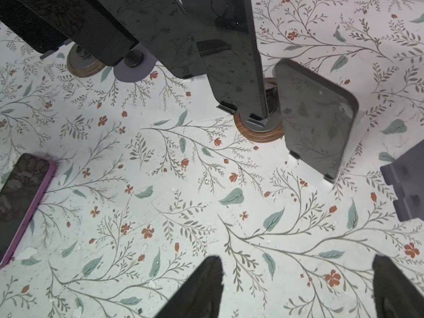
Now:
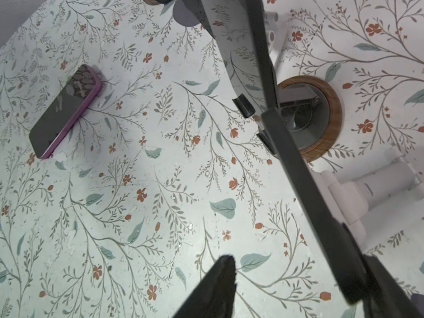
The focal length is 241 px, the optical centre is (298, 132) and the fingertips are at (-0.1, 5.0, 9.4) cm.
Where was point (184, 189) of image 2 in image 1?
[190, 204]
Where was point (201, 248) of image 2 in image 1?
[226, 237]
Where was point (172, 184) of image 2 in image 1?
[176, 207]
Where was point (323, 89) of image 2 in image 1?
[273, 83]
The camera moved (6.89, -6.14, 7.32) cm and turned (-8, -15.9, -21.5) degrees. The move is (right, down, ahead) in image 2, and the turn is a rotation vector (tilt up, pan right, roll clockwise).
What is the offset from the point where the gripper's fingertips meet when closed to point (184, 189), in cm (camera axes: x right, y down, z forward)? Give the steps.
In image 1: (190, 204)
Lens distortion: small
Corrected for the turn = (190, 204) rotated by (8, 15.9, 21.5) degrees = (253, 137)
Disparity in x = 253 - 184 = 69 px
Pixels from centre = 253 - 298 = -45 px
Depth = (focal length * move right - pixels from centre * move ahead) / disparity = (241 * 6.89 - (-45) * 7.32) / 69 = (1660.49 - (-329.4)) / 69 = 1989.89 / 69 = 28.8 cm
Right of the camera ~ -13.6 cm
Down from the camera ~ 6.4 cm
From the fingertips = (right, down, depth) - fingertips = (-13.6, 6.4, 28.8) - (-0.1, 5.0, 9.4) = (-13.5, 1.4, 19.4) cm
Between the fingers? no
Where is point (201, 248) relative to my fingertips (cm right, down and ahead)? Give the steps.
In image 1: (226, 237)
Lens distortion: small
Corrected for the turn = (226, 237) rotated by (8, 15.9, 21.5) degrees = (271, 177)
Disparity in y = 177 - 248 = -71 px
Pixels from centre = 177 - 132 = 45 px
Depth = (focal length * move down - pixels from centre * move ahead) / disparity = (241 * (-6.14) - 45 * 7.32) / (-71) = (-1479.74 - 329.4) / (-71) = -1809.14 / (-71) = 25.5 cm
Right of the camera ~ -10.3 cm
Down from the camera ~ 11.5 cm
From the fingertips = (right, down, depth) - fingertips = (-10.3, 11.5, 25.5) - (-0.1, 5.0, 9.4) = (-10.2, 6.5, 16.1) cm
Between the fingers? no
